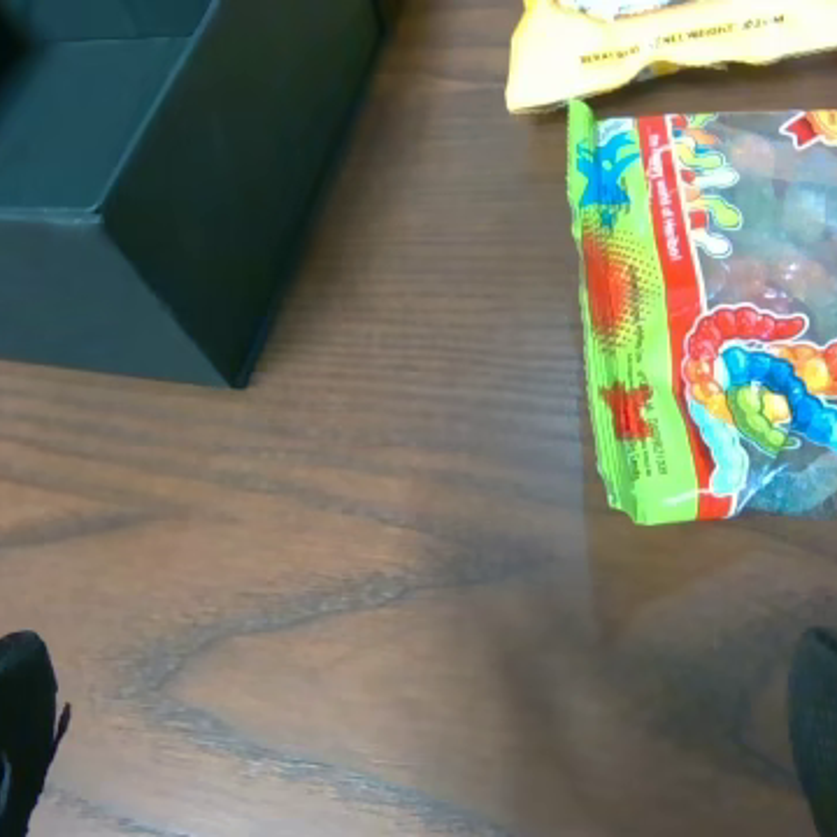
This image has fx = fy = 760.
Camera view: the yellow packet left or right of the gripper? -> Should be right.
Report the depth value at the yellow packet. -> Approximately 26.1cm.
